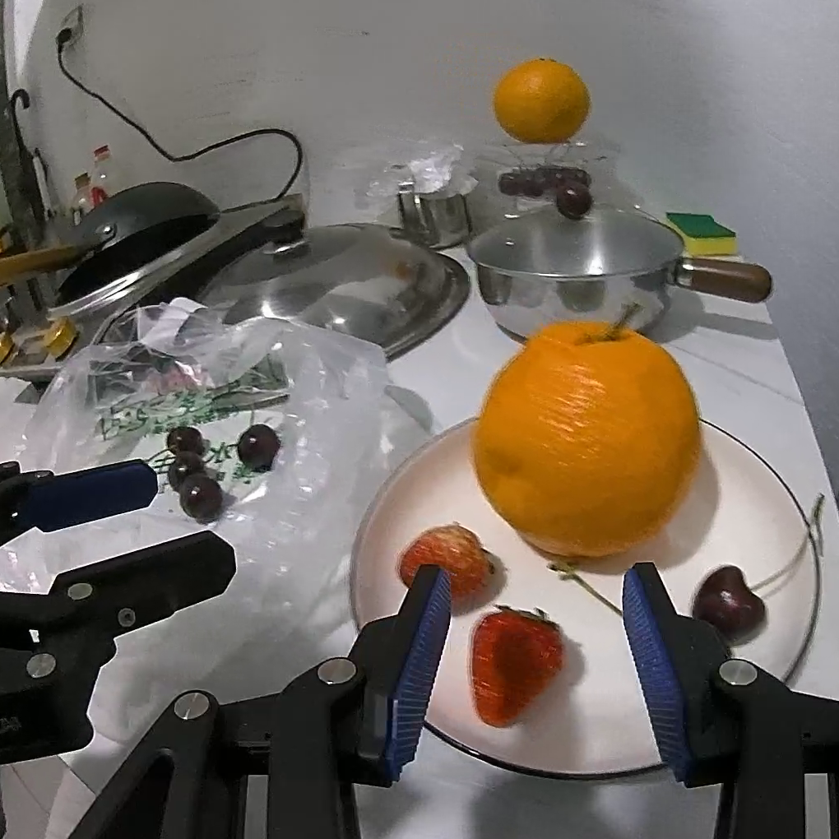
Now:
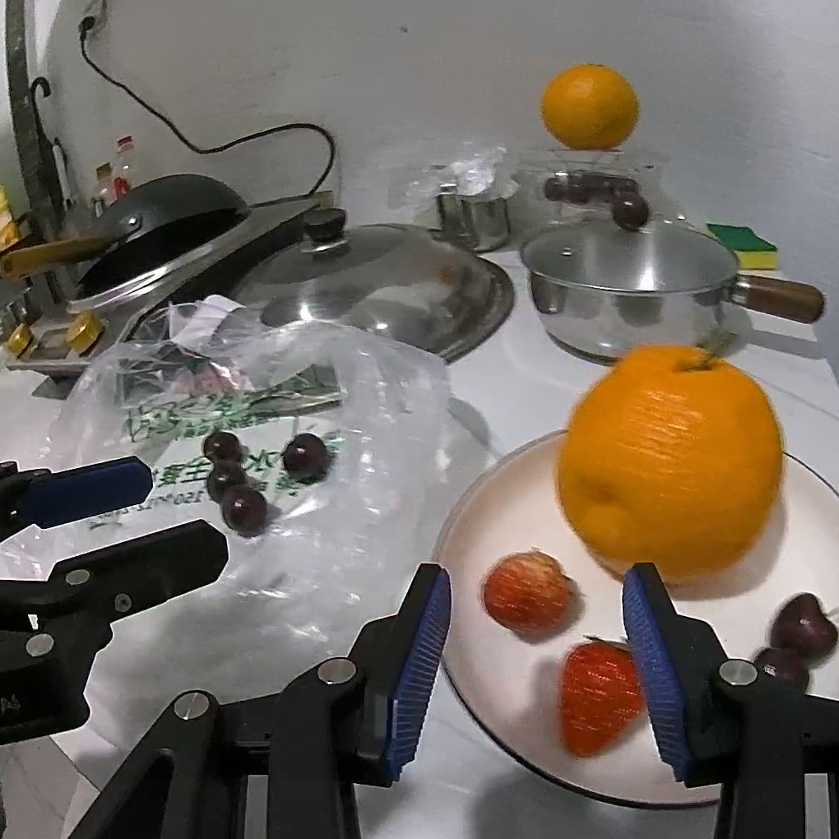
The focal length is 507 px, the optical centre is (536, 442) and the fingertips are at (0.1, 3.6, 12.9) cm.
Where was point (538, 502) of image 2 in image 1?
[464, 480]
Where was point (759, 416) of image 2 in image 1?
[666, 385]
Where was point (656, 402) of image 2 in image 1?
[557, 374]
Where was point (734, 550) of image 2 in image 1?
[646, 520]
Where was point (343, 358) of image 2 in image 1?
[290, 351]
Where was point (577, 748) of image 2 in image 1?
[485, 715]
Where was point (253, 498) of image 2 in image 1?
[209, 486]
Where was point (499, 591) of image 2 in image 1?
[415, 562]
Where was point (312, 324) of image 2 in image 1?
[265, 320]
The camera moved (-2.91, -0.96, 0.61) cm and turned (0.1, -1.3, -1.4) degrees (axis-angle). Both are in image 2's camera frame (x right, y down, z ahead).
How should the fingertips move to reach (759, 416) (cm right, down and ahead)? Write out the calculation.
Match in image 1: (666, 385)
Lens distortion: too large to triangulate
Depth ≈ 16.9 cm
Right of the camera ≈ 8.0 cm
Down from the camera ≈ -0.9 cm
From the fingertips = (right, down, depth) - fingertips = (8.0, -0.9, 16.9) - (0.1, 3.6, 12.9) = (7.9, -4.5, 4.0) cm
Would the fingertips close on that exact spot? no
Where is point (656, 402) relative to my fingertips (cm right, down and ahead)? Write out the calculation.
Match in image 1: (557, 374)
Lens distortion: small
Corrected for the turn = (557, 374) rotated by (-0.1, 1.3, 1.4) degrees = (570, 375)
Parallax in x = 570 - 656 = -86 px
Pixels from centre = 570 - 536 = 34 px
Depth = (focal length * move right - pixels from centre * move ahead) / parallax = (507 * (-2.91) - 34 * 0.61) / (-86) = (-1475.37 - 20.74) / (-86) = -1496.11 / (-86) = 17.4 cm
Right of the camera = (x - centre x) * depth / focal length = (656 - 536) * 17.4 / 507 = 4.1 cm
Down from the camera = (y - centre y) * depth / focal length = (402 - 442) * 17.4 / 507 = -1.4 cm
From the fingertips = (right, down, depth) - fingertips = (4.1, -1.4, 17.4) - (0.1, 3.6, 12.9) = (4.0, -5.0, 4.5) cm
Would the fingertips close on that exact spot? no
